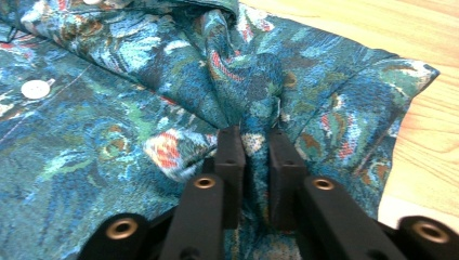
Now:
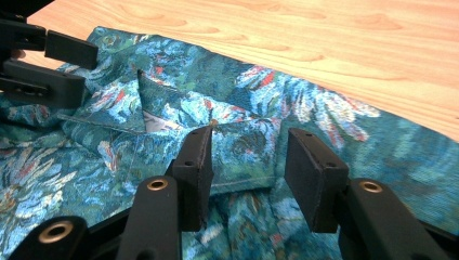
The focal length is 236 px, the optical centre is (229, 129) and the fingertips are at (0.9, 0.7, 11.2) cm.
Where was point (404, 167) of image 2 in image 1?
[297, 47]
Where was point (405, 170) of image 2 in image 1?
[297, 49]
